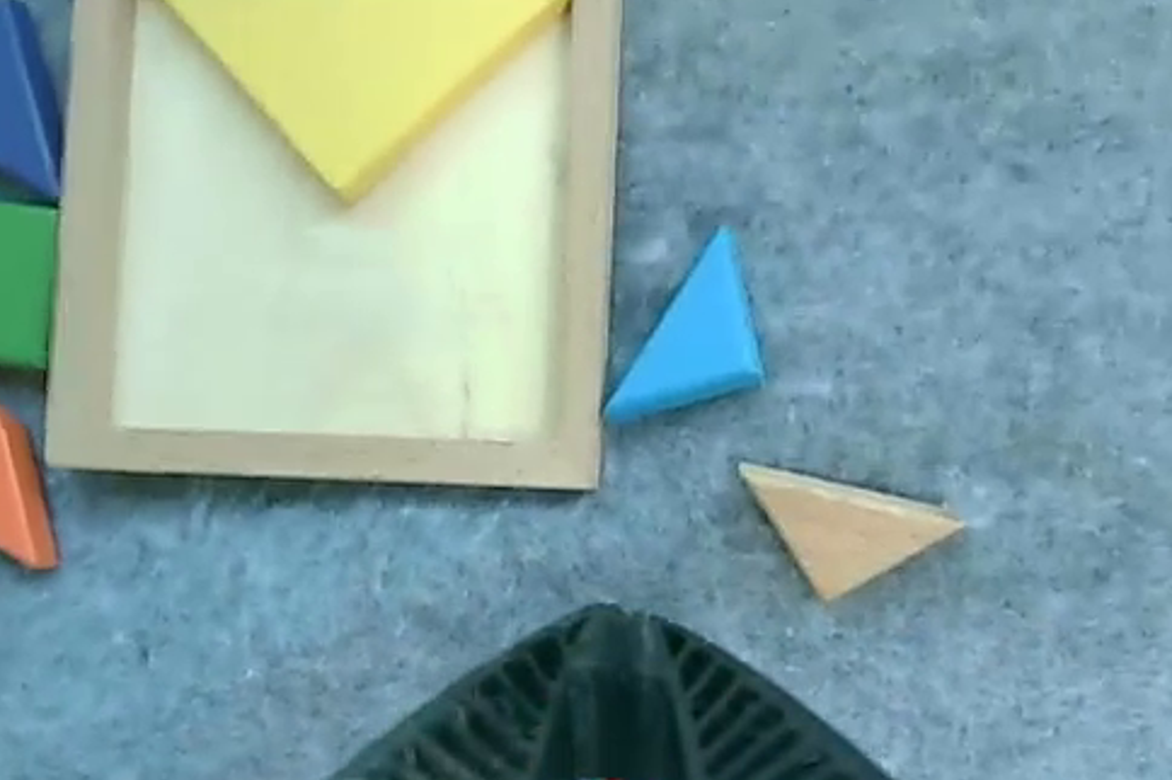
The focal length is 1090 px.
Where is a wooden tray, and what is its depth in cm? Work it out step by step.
Position in the image: (592, 211)
Endpoints: (64, 187), (613, 209)
Size in the image = √((613 - 64)² + (209 - 187)²) = 549 px
Actual size ≈ 11.9 cm
Depth = focal length × actual size / size in the image = 1090 × 11.9 / 549 = 23.6 cm
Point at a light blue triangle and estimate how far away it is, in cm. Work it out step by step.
Position in the image: (693, 340)
Endpoints: (659, 320), (759, 384)
Size in the image = √((759 - 659)² + (384 - 320)²) = 119 px
Actual size ≈ 2.5 cm
Depth = focal length × actual size / size in the image = 1090 × 2.5 / 119 = 22.9 cm
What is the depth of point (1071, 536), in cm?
23.2
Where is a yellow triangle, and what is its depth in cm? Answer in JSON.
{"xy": [349, 52], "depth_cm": 23.5}
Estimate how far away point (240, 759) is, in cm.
23.5
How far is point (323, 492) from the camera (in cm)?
23.9
